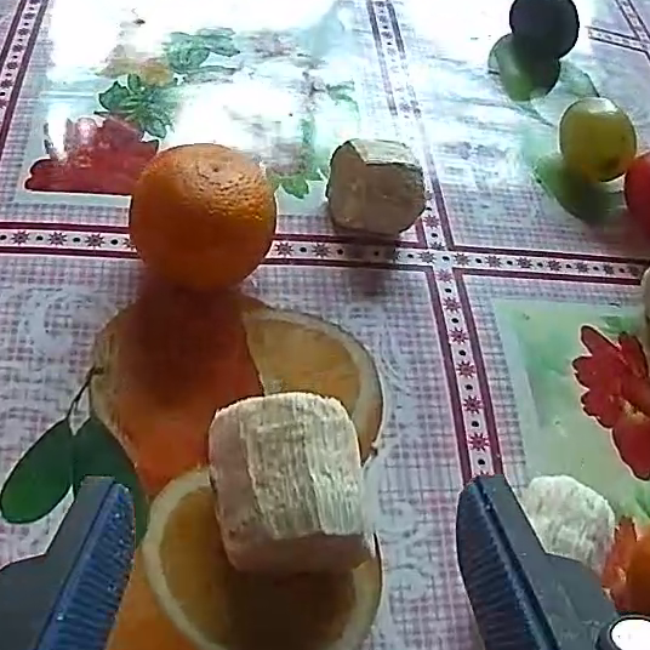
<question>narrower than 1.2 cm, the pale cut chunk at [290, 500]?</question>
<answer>no</answer>
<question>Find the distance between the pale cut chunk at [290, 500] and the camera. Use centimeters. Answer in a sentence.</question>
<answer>In this image, the depth of the pale cut chunk at [290, 500] is roughly 12.7 cm.</answer>
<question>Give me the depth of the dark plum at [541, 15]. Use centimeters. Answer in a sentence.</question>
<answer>From the lens, the dark plum at [541, 15] is about 24.9 cm away.</answer>
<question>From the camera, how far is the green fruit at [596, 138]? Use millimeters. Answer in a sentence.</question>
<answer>The distance between the lens and the green fruit at [596, 138] is 212 mm.</answer>
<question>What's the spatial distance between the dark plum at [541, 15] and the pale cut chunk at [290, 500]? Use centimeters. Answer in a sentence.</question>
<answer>The actual distance between the dark plum at [541, 15] and the pale cut chunk at [290, 500] is close to 20.6 cm.</answer>
